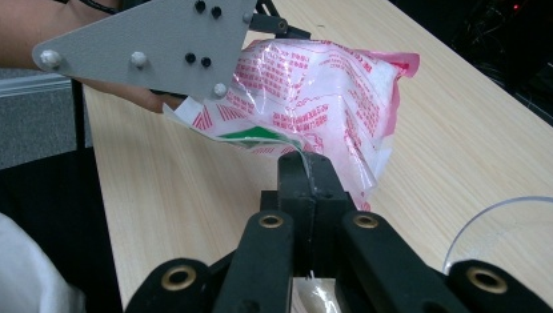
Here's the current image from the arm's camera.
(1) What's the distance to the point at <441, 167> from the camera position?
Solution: 35.0 cm
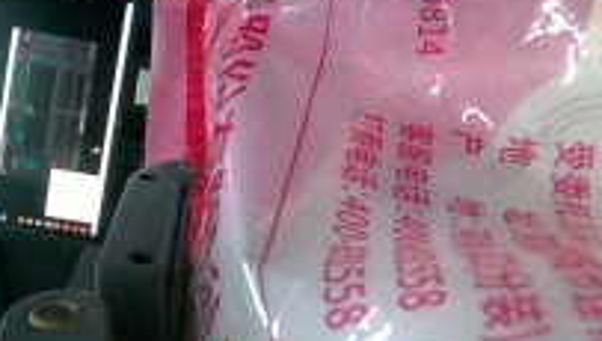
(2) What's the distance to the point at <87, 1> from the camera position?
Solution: 154.7 cm
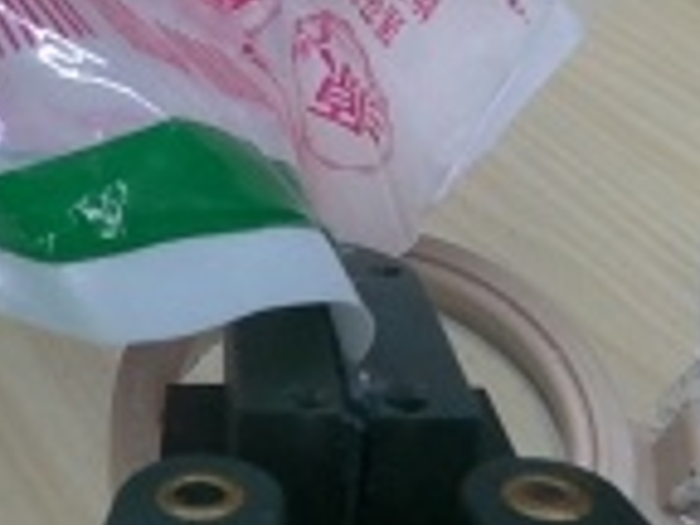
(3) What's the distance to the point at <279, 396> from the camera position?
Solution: 8.5 cm
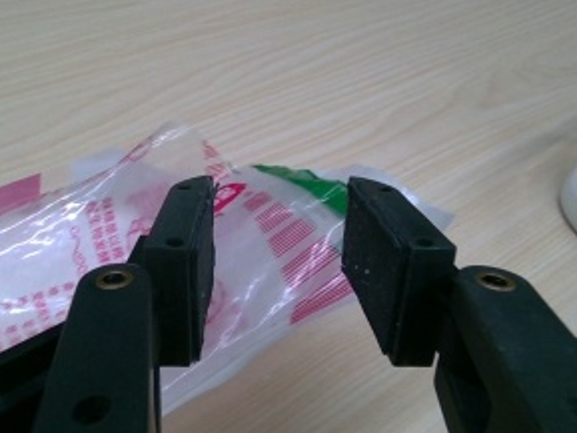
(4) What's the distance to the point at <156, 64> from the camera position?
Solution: 30.5 cm
